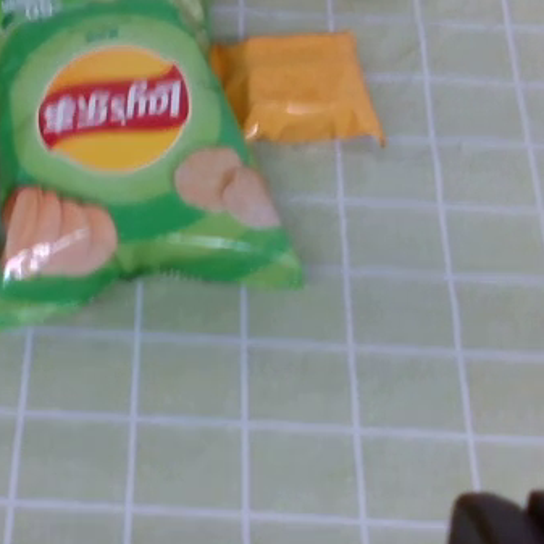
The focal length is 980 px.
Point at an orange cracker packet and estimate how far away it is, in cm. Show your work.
Position in the image: (297, 87)
Endpoints: (295, 34), (300, 141)
Size in pixels = √((300 − 295)² + (141 − 34)²) = 107 px
Actual size ≈ 5.4 cm
Distance from the camera = focal length × actual size ÷ size in pixels = 980 × 5.4 ÷ 107 = 49.5 cm
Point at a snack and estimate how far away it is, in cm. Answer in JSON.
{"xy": [128, 176], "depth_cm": 41.5}
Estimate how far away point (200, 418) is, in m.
0.418
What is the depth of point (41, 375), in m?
0.424
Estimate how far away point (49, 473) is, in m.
0.405
